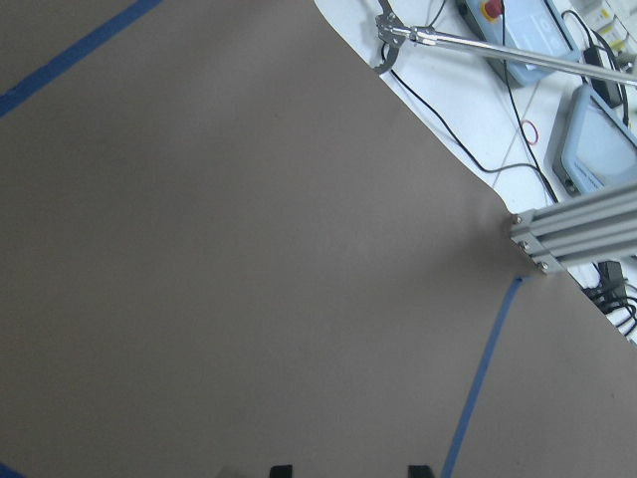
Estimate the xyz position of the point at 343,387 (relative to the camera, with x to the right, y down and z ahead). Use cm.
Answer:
(1.8, 10.5, 33.3)

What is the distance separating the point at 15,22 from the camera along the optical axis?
0.28 metres

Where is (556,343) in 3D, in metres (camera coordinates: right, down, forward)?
(0.242, 0.103, 0.471)

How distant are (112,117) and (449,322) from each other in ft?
1.00

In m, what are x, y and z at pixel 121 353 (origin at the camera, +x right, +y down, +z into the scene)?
(-0.113, 0.064, 0.266)

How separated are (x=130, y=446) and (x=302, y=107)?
0.27 m

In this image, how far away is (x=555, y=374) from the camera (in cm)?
45.8

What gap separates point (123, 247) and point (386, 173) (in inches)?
8.94

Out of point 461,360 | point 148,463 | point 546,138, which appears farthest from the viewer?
point 546,138

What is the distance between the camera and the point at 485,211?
0.46m

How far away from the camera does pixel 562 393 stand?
456 millimetres

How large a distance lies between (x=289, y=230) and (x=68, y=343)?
0.16m

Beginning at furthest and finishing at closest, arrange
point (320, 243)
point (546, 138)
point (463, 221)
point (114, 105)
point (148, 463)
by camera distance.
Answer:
point (546, 138) → point (463, 221) → point (320, 243) → point (114, 105) → point (148, 463)

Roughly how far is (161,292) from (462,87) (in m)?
0.55

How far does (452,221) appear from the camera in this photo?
43.4 centimetres

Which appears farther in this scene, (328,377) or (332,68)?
(332,68)

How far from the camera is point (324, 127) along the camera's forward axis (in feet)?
1.26

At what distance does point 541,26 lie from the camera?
30.00 inches

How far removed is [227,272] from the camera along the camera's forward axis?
1.020ft

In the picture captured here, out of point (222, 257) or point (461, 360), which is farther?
point (461, 360)

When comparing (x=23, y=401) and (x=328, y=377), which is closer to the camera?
(x=23, y=401)

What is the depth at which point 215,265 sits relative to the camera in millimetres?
308

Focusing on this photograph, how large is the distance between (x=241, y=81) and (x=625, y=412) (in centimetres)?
52.4
